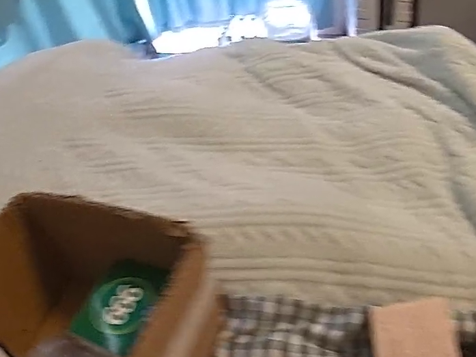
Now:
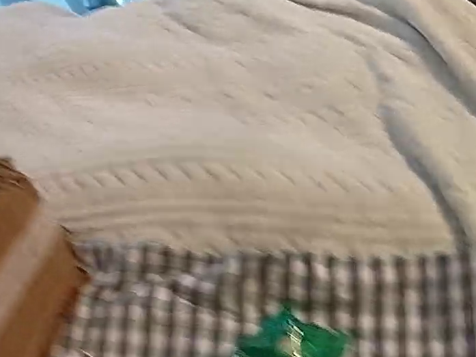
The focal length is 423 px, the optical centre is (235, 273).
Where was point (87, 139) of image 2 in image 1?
[205, 196]
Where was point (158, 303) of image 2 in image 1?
[292, 347]
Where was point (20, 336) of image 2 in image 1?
out of view
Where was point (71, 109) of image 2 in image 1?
[179, 163]
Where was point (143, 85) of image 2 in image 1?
[245, 145]
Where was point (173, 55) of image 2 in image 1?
[265, 117]
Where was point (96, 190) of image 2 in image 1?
[225, 246]
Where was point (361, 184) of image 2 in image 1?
[443, 250]
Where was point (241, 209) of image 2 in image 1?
[354, 270]
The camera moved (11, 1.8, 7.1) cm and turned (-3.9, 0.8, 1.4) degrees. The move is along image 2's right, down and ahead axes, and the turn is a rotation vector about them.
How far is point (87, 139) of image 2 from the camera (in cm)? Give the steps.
In image 1: (205, 196)
Lens distortion: too large to triangulate
Depth: about 40.5 cm
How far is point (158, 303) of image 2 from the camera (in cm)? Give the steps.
In image 1: (292, 347)
Lens distortion: small
Corrected for the turn = (292, 347) rotated by (3.9, -0.8, -1.4) degrees = (287, 316)
Shift in x = 287 - 158 = 129 px
Pixels from centre = 287 - 235 = 52 px
Depth = (focal length * move right - pixels from centre * move ahead) / shift = (423 * 11 - 52 * 7.1) / 129 = (4653 - 369.2) / 129 = 4283.8 / 129 = 33.2 cm
